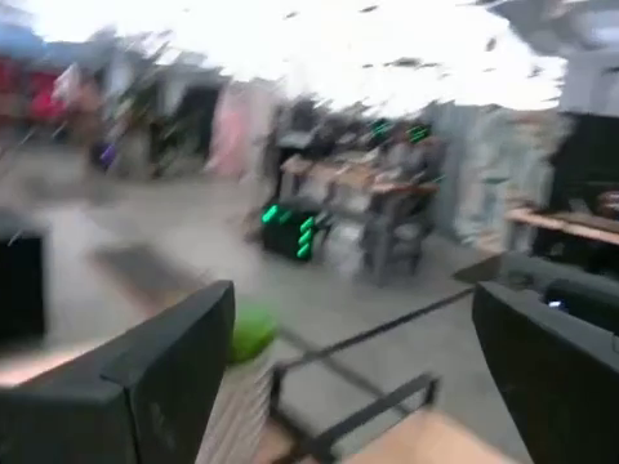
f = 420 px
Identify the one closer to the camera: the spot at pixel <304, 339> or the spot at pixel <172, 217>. The spot at pixel <304, 339>.
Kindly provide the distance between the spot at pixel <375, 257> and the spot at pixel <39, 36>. 13 ft.
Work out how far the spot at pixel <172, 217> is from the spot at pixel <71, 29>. 7 ft.
